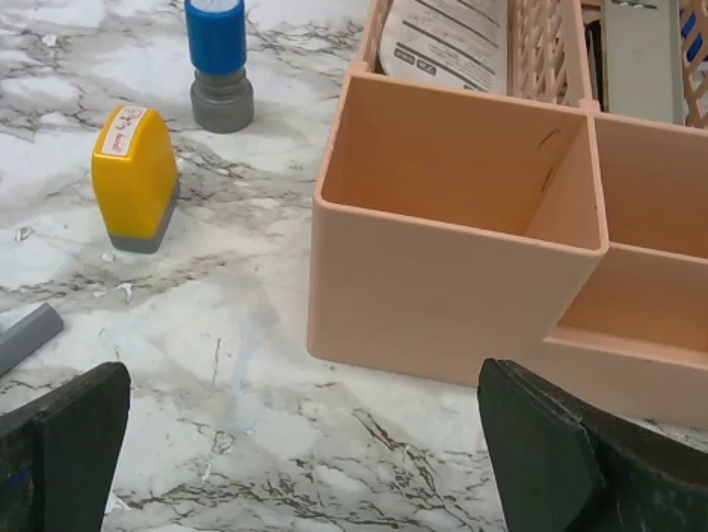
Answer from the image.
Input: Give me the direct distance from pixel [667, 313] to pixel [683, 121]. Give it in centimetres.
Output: 10.5
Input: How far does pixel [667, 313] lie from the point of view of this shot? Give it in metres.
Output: 0.227
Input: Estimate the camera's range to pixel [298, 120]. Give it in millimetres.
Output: 325
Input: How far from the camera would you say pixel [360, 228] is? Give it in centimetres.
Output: 17.3
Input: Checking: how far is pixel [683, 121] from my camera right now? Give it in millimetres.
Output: 281
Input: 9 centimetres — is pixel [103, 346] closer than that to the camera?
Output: No.
